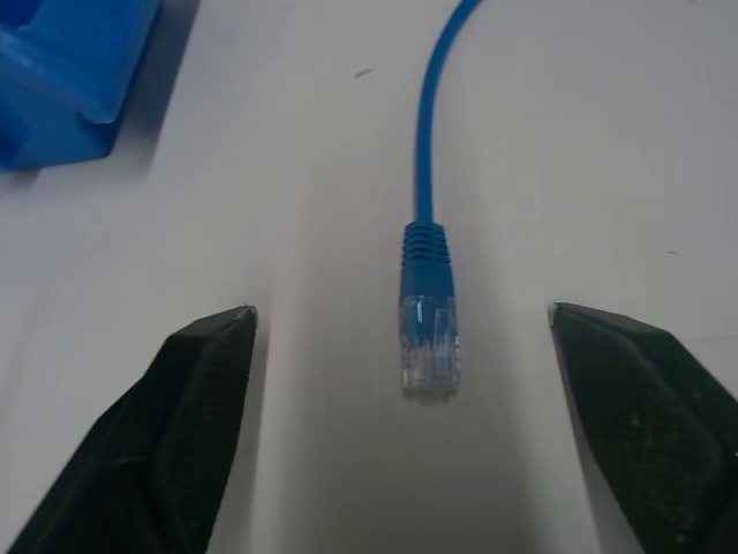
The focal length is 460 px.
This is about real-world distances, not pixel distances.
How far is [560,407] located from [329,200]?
0.085 m

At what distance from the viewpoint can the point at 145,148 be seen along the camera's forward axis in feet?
0.572

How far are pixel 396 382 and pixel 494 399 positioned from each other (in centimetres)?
2.3

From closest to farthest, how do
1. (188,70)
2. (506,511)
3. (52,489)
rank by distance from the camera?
(52,489) < (506,511) < (188,70)

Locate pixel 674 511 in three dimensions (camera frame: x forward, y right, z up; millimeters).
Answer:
(63, 43, -33)

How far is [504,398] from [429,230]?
1.70 inches

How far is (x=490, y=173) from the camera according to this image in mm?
131

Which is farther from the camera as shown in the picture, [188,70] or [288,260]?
[188,70]

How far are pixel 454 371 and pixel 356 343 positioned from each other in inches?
1.06

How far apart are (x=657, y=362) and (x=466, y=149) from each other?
0.287ft

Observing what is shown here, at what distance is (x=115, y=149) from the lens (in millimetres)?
178

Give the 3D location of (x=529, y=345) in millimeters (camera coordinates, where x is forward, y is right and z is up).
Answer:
(108, 38, -16)

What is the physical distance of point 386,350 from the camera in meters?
0.113

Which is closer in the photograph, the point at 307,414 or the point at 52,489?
the point at 52,489

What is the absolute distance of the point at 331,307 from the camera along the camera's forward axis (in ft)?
0.399

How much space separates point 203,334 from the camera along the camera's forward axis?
0.077 meters

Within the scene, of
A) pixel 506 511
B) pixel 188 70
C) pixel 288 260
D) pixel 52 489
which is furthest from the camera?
pixel 188 70

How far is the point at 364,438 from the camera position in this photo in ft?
0.343

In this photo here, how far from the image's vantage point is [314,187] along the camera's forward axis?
14.3cm

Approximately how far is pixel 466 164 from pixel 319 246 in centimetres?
4.9

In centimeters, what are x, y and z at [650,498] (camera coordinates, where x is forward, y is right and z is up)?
(6.8, 4.3, -3.3)

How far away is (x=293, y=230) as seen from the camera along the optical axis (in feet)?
0.447

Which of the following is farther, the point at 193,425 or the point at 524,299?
the point at 524,299
